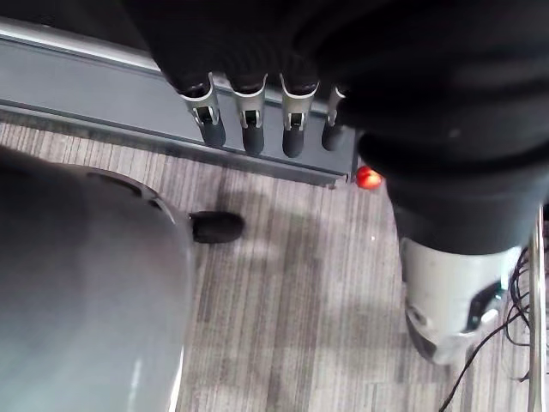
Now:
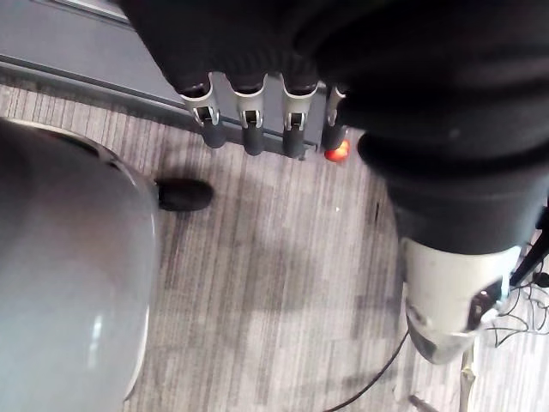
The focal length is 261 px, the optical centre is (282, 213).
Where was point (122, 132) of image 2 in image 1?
[161, 171]
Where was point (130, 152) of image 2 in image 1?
[168, 188]
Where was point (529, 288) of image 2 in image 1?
out of view
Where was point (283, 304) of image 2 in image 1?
[318, 341]
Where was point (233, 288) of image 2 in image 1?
[265, 323]
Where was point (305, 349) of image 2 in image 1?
[343, 393]
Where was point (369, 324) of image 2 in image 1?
[415, 367]
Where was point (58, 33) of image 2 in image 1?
[106, 88]
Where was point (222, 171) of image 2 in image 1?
[253, 203]
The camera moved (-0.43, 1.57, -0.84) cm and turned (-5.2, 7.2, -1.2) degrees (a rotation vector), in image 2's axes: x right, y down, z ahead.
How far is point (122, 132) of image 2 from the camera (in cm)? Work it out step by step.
Match in image 1: (161, 171)
Lens distortion: small
Without the rotation = (161, 171) rotated by (5.2, -7.2, 1.2) degrees = (117, 139)
Parallax in y = 139 − 132 = 7 px, too small to triangulate
Depth ≈ 51.2 cm
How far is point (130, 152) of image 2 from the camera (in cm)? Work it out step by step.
Match in image 1: (168, 188)
Lens distortion: small
Without the rotation = (168, 188) rotated by (5.2, -7.2, 1.2) degrees = (125, 158)
Parallax in y = 158 − 152 = 6 px, too small to triangulate
Depth ≈ 51.8 cm
